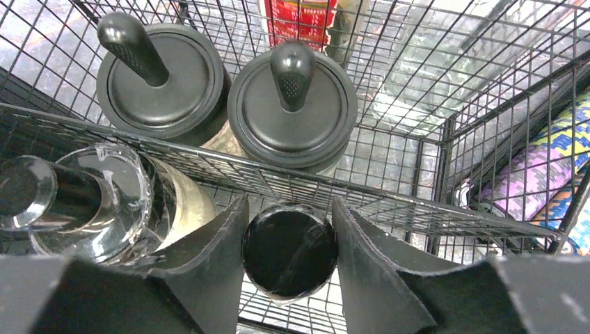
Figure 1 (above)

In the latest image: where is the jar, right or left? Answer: left
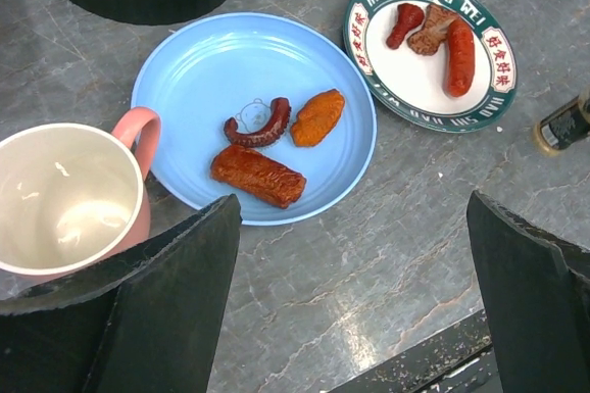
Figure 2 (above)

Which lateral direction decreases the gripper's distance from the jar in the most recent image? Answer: right
